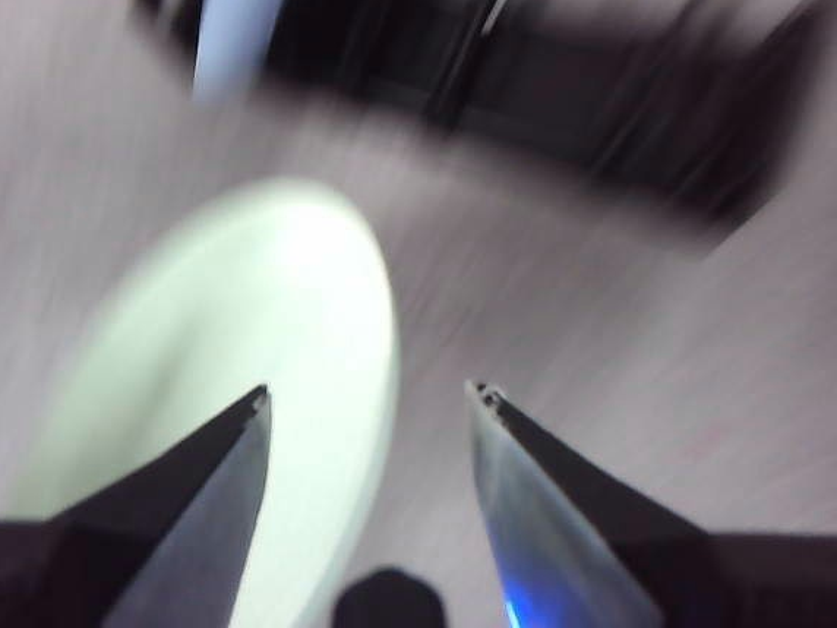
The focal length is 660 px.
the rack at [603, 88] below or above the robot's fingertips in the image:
above
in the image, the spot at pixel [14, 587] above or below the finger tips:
below
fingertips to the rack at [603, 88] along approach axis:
13.0 inches
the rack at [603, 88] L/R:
right
